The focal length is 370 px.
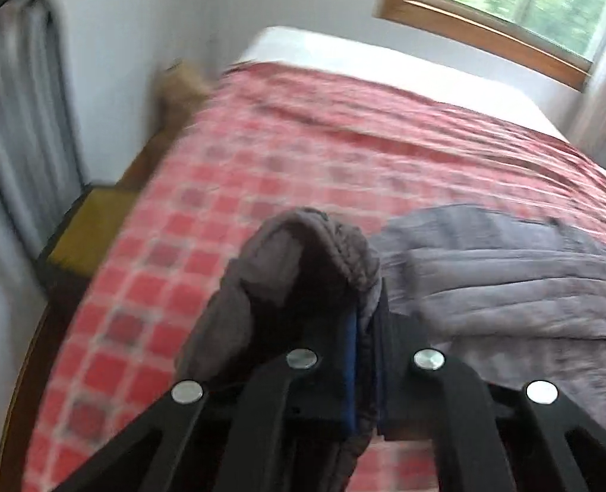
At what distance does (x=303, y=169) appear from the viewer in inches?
20.99

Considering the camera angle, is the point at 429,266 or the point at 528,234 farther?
the point at 528,234

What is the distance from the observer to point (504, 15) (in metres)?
1.557

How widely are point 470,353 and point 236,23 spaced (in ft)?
6.103

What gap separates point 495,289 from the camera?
14.67 inches

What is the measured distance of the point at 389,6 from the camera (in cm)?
154.6

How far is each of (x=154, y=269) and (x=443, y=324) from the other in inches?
12.12

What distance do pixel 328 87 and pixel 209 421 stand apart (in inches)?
31.09

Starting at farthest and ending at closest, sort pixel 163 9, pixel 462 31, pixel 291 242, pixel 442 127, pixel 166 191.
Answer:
pixel 462 31, pixel 163 9, pixel 442 127, pixel 166 191, pixel 291 242

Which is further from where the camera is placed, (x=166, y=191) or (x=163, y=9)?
(x=163, y=9)

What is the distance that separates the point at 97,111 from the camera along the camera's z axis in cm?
106.0

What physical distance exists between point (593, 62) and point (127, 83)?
2661mm

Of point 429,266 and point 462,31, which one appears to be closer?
point 429,266

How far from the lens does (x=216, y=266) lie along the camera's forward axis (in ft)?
1.300

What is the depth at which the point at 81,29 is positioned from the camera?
79.5 centimetres

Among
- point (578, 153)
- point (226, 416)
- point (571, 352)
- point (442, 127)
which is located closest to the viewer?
point (226, 416)

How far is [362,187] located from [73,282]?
0.712 meters

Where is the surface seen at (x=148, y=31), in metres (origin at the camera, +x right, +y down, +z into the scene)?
(-0.667, -0.824, 1.195)

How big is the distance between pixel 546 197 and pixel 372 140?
0.367m

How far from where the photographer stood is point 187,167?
0.501m

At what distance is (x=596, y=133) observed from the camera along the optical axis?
67.46 inches

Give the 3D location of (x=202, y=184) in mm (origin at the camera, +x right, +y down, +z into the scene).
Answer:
(-138, -81, 481)

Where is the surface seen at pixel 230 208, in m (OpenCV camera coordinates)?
(-0.094, -0.047, 0.459)
